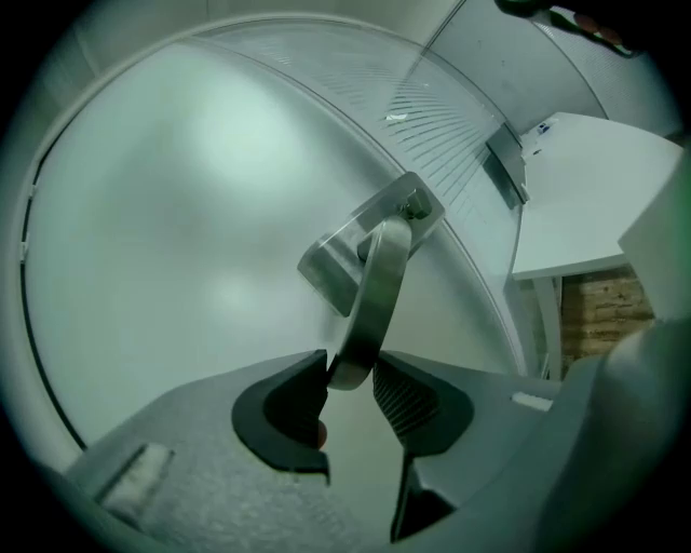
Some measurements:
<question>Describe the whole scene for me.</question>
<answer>A gripper with black ridged fingertips is closed around, or nearly around, a metal lever handle on a frosted glass door. Beyond the door edge there's clear glass with a striped pattern, a white table and some wood-look flooring. The view is through a fisheye lens, so the corners are dark and straight edges look curved.</answer>
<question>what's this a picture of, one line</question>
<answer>A wrist-camera style fisheye view of a two-jaw gripper at the metal handle of a frosted glass door.</answer>
<question>Please determine how far apart the surface at (213, 189) and the surface at (445, 192) are.</question>
<answer>Around 0.385 m.</answer>
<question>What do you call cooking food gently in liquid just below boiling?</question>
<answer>Simmering</answer>
<question>What's farther from the viewpoint: the lever at pixel (371, 291) or the surface at (445, 192)?</question>
<answer>The surface at (445, 192).</answer>
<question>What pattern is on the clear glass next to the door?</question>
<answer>It has a row of thin parallel stripes.</answer>
<question>Determine the distance from the lever at pixel (371, 291) to the surface at (263, 290).</question>
<answer>Around 0.138 m.</answer>
<question>dist the surface at (470, 355) to the surface at (499, 272)?</question>
<answer>Around 0.212 m.</answer>
